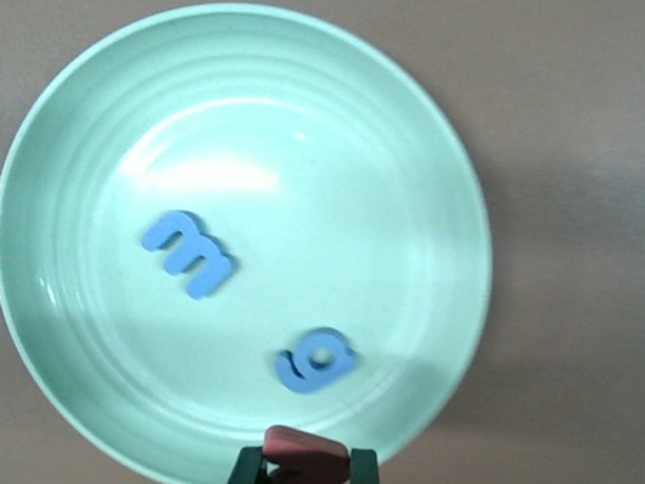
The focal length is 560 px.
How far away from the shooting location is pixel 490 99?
23.3cm

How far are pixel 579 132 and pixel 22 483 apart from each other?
12.15 inches

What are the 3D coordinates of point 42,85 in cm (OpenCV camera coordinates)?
(-11.9, -6.6, 24.7)

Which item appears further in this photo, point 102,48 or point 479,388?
point 479,388

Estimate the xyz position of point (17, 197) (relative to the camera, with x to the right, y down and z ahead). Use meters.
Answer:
(-0.123, -0.018, 0.230)

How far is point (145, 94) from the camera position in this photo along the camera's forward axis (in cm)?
23.2

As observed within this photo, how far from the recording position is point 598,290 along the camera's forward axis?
23.9cm

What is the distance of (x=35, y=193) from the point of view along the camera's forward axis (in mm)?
234

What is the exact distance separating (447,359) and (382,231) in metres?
0.06

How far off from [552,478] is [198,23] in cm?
25.1

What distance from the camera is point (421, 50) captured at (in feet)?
0.77

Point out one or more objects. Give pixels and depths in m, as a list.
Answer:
- green plate [309,109]: 0.234 m

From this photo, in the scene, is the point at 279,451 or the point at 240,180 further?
the point at 240,180

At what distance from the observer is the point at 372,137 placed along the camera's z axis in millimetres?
231

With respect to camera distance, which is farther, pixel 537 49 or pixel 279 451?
pixel 537 49

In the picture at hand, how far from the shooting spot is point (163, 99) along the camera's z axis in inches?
9.23

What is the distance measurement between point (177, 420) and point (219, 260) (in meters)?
0.08

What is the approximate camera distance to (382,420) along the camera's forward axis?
0.772ft
